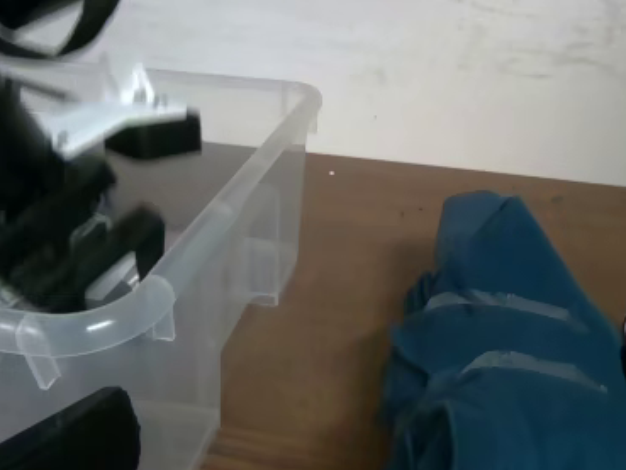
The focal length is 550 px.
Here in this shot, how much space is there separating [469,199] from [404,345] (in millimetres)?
128

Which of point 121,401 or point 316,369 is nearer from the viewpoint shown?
point 121,401

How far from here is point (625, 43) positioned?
1.644 feet

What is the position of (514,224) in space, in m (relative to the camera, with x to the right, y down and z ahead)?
(0.130, -0.006, 0.338)

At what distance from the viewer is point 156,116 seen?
0.311 m

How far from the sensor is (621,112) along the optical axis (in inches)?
21.02

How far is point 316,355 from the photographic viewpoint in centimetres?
36.3

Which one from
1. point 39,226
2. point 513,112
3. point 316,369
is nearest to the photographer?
point 39,226

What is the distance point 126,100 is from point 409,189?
32.5 cm

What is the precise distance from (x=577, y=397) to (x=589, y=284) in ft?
0.742

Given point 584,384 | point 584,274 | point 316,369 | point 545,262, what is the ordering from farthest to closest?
point 584,274 > point 316,369 > point 545,262 > point 584,384

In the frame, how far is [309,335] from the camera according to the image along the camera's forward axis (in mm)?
381

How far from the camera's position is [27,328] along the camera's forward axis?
18.8 cm

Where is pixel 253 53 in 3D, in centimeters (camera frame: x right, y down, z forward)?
(-6.2, -19.8, 60.8)

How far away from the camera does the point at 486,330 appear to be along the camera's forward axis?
273 mm

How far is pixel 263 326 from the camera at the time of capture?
1.279 ft

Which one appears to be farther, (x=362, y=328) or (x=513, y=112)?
(x=513, y=112)

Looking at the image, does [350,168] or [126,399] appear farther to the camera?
[350,168]

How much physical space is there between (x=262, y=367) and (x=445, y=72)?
0.370m

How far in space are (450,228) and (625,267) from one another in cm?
20.5

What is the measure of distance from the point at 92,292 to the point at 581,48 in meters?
0.491

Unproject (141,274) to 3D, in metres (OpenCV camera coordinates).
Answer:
(-0.082, 0.019, 0.286)

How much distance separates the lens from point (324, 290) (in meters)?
0.423
